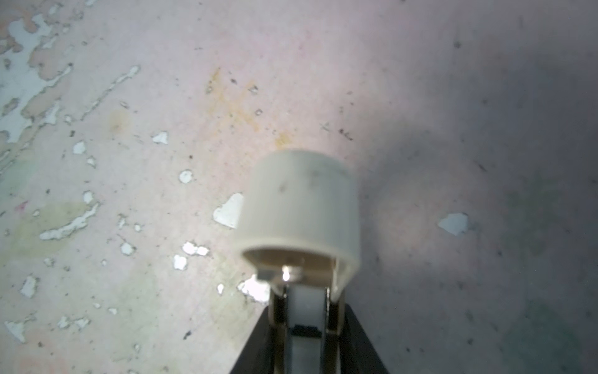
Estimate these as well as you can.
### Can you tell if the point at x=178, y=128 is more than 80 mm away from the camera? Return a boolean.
true

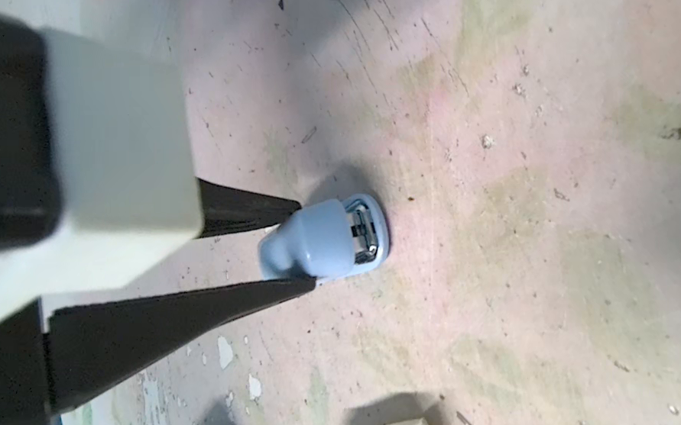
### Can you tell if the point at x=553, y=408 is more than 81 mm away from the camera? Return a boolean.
true

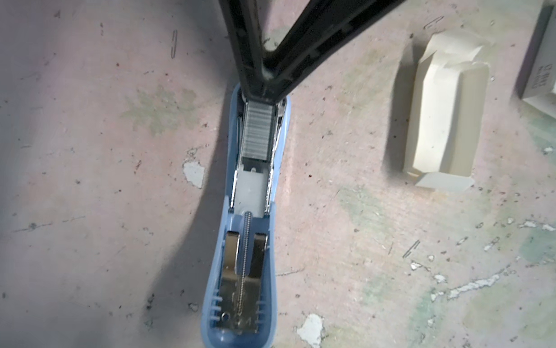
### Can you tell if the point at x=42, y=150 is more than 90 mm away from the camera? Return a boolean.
true

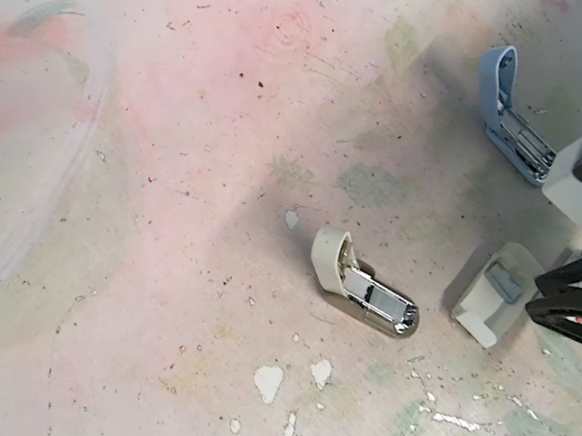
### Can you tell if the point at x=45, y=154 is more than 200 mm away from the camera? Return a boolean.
true

